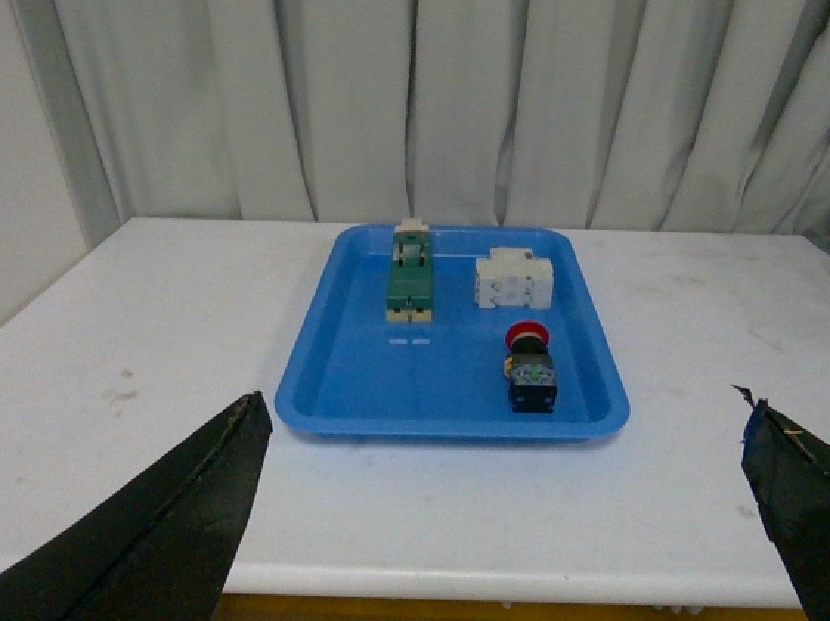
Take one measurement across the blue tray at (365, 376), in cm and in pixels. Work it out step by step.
Actual size ≈ 26.3 cm
Edge pixels: (301, 330), (602, 335)
Size in the image = sqrt((602 - 301)^2 + (335 - 330)^2) = 301 px
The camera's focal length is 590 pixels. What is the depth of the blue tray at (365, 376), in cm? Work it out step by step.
Depth = focal length * actual size / size in the image = 590 * 26.3 / 301 = 51.6 cm
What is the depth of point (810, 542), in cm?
8.4
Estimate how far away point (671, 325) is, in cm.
58.2
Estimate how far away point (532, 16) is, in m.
0.60
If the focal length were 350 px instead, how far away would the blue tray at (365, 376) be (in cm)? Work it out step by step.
Depth = focal length * actual size / size in the image = 350 * 26.3 / 301 = 30.6 cm
